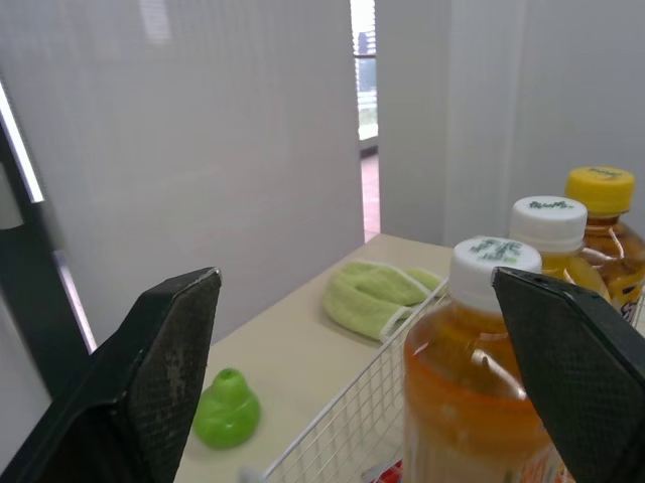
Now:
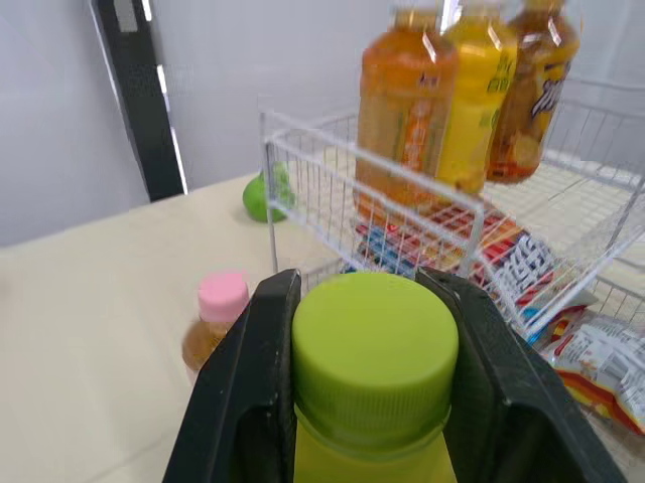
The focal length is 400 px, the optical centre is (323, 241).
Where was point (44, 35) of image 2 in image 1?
out of view
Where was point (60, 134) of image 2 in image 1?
out of view
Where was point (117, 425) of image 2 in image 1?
out of view
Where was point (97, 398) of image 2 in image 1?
out of view
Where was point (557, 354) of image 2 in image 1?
out of view
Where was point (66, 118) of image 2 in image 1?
out of view
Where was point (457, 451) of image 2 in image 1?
on the gripper
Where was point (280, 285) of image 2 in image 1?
on the gripper
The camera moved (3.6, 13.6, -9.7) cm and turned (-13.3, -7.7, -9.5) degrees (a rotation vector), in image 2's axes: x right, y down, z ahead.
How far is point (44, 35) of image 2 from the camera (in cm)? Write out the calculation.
Match in image 1: out of view, so can't triangulate
Depth by eye ≈ 58.3 cm
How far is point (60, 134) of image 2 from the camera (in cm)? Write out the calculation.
Match in image 1: out of view, so can't triangulate
Depth by eye ≈ 64.9 cm
